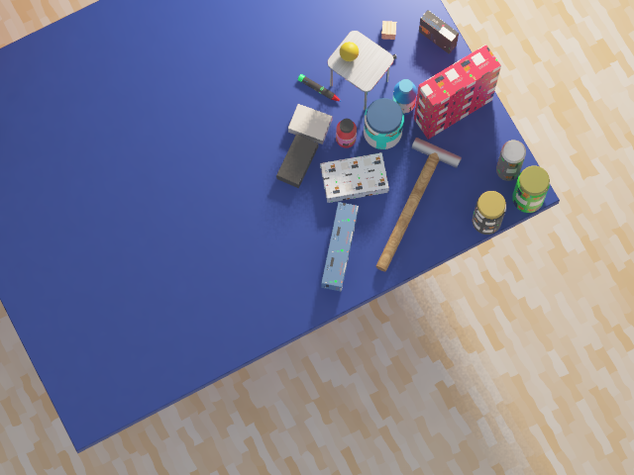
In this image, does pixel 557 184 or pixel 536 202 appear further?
pixel 557 184

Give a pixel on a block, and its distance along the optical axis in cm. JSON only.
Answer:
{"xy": [388, 30], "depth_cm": 420.8}

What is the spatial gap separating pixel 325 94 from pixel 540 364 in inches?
39.07

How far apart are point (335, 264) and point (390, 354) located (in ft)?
2.384

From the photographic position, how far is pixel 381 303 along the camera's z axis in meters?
4.758

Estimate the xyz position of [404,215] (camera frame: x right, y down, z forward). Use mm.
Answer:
(192, -49, 4097)

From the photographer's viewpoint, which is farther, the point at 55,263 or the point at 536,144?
the point at 536,144

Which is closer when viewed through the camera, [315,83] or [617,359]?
[315,83]

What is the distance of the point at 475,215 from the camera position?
13.282 ft

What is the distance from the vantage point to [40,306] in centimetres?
407.0

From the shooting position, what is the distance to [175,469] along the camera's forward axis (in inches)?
182.87

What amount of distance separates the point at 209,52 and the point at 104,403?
0.830 metres

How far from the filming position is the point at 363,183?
4.106m

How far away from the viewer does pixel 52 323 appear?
4.060 meters

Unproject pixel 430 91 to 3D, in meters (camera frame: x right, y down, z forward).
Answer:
(0.240, -0.310, 3.970)

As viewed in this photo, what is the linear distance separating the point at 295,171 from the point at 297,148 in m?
0.053

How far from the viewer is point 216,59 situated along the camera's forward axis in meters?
4.223

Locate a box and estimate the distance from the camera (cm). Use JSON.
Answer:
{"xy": [297, 160], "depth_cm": 412.8}

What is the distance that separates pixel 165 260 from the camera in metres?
4.097
